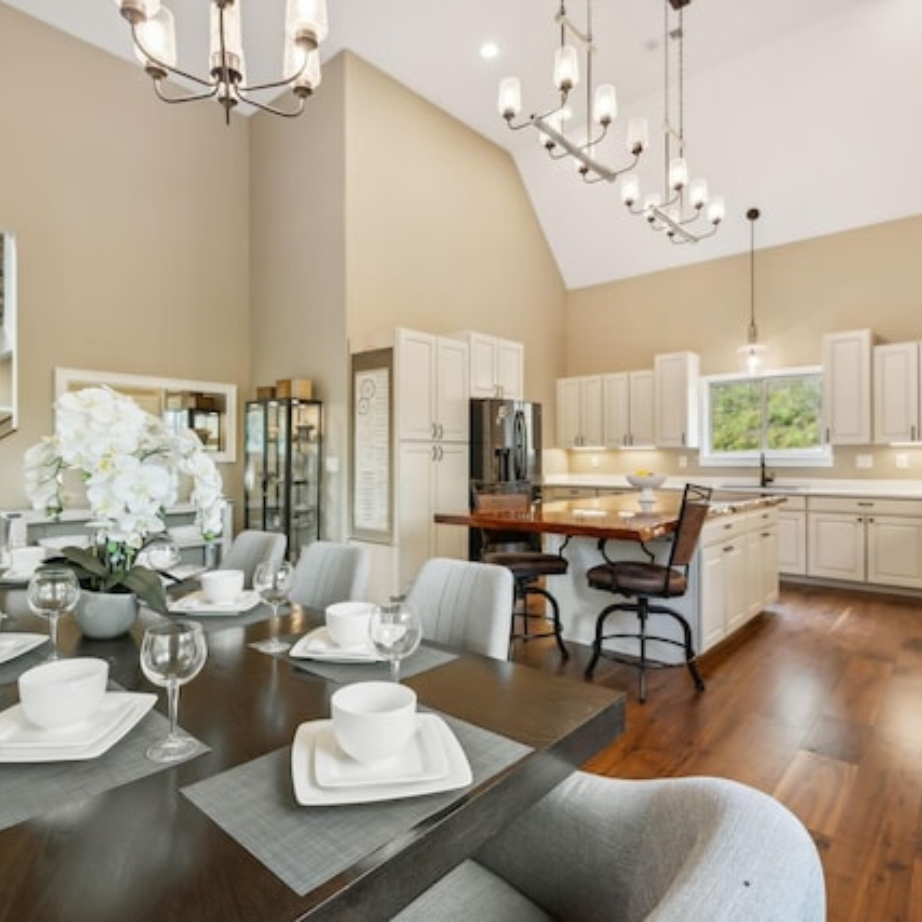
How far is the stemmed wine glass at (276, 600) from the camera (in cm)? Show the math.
Edge pixels: (273, 562), (270, 654)
Actual size ≈ 25.1 cm
Size in pixels = √((273 - 270)² + (654 - 562)²) = 92 px
Focal length ≈ 590 px
Distance from the camera = focal length · actual size / size in pixels = 590 · 25.1 / 92 = 161.0 cm
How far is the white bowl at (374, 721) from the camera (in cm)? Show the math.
Edge pixels: (331, 720), (416, 720)
Actual size ≈ 12.3 cm
Size in pixels = 416 - 331 = 85 px
Distance from the camera = focal length · actual size / size in pixels = 590 · 12.3 / 85 = 85.4 cm
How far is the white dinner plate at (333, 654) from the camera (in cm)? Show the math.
Edge pixels: (289, 650), (384, 661)
Actual size ≈ 22.6 cm
Size in pixels = √((384 - 289)² + (661 - 650)²) = 96 px
Distance from the camera = focal length · actual size / size in pixels = 590 · 22.6 / 96 = 138.9 cm
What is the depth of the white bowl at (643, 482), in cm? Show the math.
Edge pixels: (627, 481), (666, 480)
Actual size ≈ 28.1 cm
Size in pixels = √((666 - 627)² + (481 - 480)²) = 39 px
Distance from the camera = focal length · actual size / size in pixels = 590 · 28.1 / 39 = 425.1 cm
